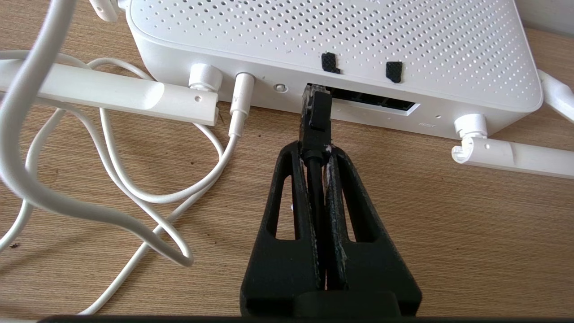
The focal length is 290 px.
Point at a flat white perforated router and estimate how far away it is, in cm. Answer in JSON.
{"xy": [358, 40], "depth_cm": 12.1}
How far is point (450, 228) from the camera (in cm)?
14.0
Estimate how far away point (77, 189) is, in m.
0.117
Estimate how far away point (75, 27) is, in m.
0.141
